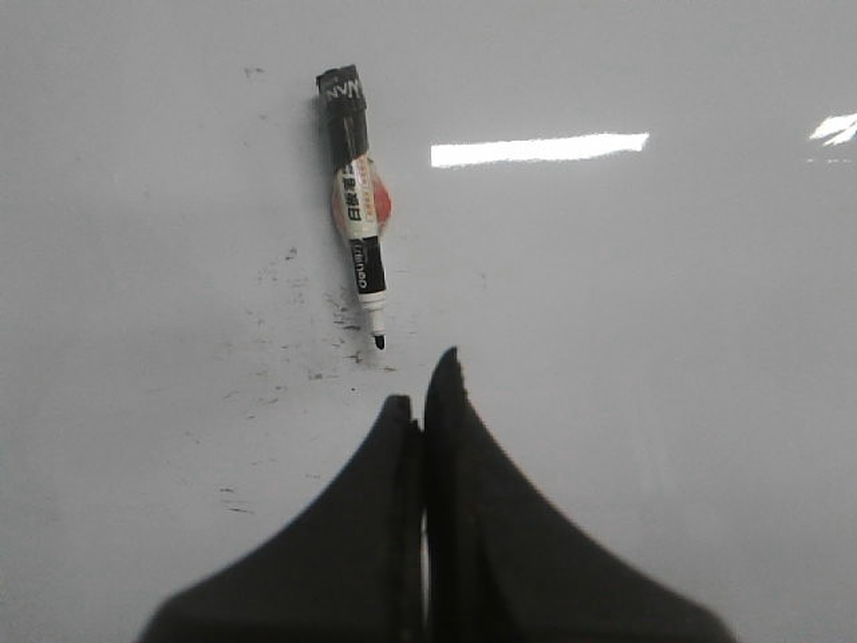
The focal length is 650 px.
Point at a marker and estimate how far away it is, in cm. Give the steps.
Pixel: (340, 90)
Edge pixels: (337, 68), (373, 335)
Size in pixels = √((373 - 337)² + (335 - 68)²) = 269 px
True size ≈ 12.9 cm
Depth = focal length · true size / size in pixels = 650 · 12.9 / 269 = 31.2 cm
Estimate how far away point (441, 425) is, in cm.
10.4
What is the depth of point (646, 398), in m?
0.368
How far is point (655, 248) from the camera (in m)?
0.353
